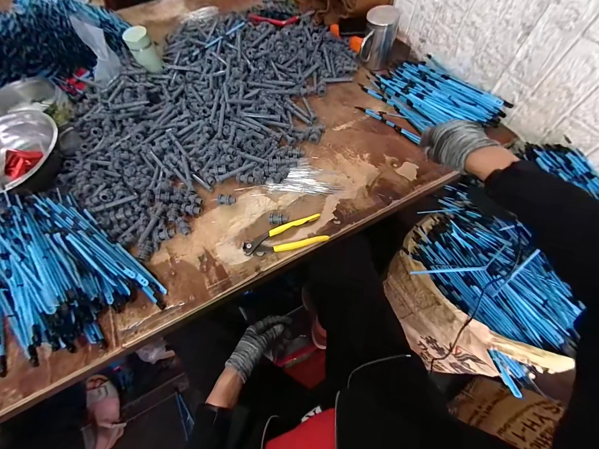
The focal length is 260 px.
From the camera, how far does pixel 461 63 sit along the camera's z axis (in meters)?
0.641

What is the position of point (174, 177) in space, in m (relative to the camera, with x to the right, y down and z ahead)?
(-0.282, -0.106, 0.583)

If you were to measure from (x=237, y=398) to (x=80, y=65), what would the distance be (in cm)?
108.0

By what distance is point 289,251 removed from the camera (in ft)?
1.649

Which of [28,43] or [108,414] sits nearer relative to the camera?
[28,43]

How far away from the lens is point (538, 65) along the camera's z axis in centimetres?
50.8

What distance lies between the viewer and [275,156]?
1.937 feet

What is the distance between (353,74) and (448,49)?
23.7cm

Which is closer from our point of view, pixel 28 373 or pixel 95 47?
pixel 28 373

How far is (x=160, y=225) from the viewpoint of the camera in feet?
1.720

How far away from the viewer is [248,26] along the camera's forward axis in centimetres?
79.9

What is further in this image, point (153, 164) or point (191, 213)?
point (153, 164)

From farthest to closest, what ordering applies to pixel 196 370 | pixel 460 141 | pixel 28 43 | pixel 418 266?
1. pixel 196 370
2. pixel 28 43
3. pixel 418 266
4. pixel 460 141

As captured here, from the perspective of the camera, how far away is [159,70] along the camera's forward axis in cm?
73.1

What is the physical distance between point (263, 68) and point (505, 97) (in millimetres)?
607

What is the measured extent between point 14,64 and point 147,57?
1.299 ft

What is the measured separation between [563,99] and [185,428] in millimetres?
1525

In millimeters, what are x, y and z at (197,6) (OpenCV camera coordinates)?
(-399, -854, 1011)

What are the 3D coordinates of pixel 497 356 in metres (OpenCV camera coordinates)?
(0.355, 0.238, 0.466)

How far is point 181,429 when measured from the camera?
1.024 m

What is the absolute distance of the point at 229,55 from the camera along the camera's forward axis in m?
0.739

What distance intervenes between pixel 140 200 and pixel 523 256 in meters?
0.770

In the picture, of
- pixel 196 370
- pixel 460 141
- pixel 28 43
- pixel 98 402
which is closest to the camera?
pixel 460 141
